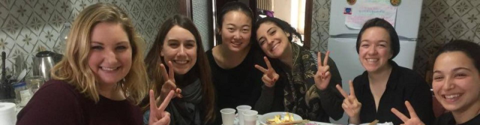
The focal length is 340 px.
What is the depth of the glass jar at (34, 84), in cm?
163.4
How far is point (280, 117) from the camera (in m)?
1.591
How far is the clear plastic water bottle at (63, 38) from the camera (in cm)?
201.4
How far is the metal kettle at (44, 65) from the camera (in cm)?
171.9
